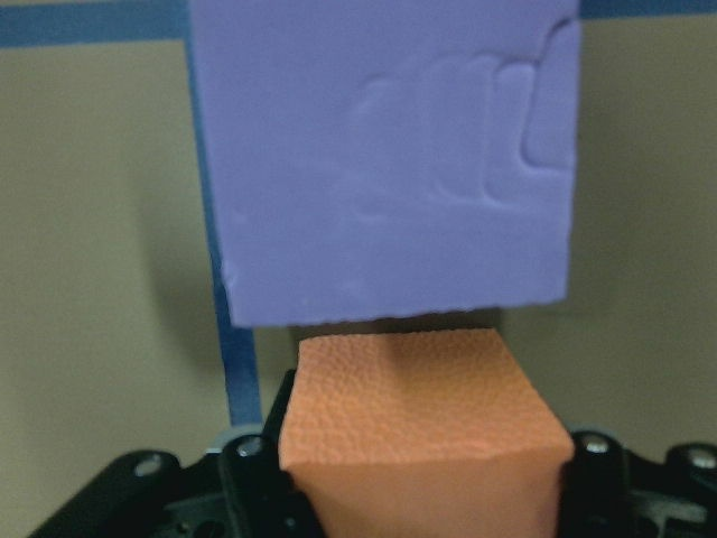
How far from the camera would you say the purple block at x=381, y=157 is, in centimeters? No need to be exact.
8
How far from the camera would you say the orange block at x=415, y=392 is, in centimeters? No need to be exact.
13
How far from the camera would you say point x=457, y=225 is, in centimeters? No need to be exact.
9
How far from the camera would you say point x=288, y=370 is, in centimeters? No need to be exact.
15
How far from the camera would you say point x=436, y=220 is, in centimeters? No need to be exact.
9
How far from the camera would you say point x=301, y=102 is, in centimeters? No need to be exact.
8
